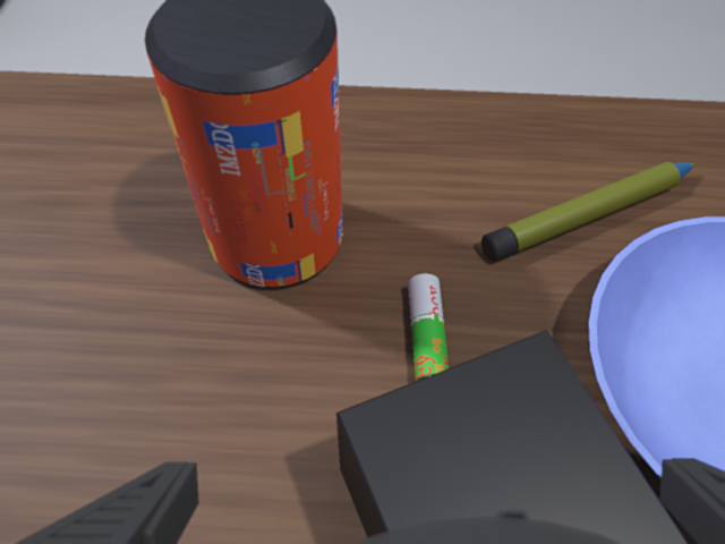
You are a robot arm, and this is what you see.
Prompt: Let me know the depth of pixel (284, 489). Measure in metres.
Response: It's roughly 0.249 metres from the lens.

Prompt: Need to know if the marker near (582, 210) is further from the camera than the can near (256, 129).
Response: yep

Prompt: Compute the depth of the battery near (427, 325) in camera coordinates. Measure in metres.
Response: It's about 0.274 metres away.

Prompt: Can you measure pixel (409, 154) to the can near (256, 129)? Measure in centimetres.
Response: About 14.9 centimetres.

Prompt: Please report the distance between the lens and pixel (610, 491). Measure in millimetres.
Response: It's about 189 millimetres away.

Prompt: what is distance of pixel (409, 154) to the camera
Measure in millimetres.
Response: Looks like 350 millimetres.

